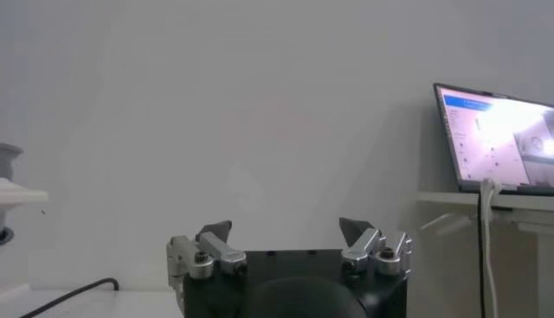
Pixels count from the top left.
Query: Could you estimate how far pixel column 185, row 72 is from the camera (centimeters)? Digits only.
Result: 56.3
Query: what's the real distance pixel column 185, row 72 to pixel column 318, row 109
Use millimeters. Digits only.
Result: 286
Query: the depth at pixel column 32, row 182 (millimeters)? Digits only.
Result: 494
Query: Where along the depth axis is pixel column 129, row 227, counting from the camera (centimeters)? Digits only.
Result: 52.7
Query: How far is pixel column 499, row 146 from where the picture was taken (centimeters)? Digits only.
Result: 64.6
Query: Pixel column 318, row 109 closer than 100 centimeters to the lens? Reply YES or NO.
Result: YES
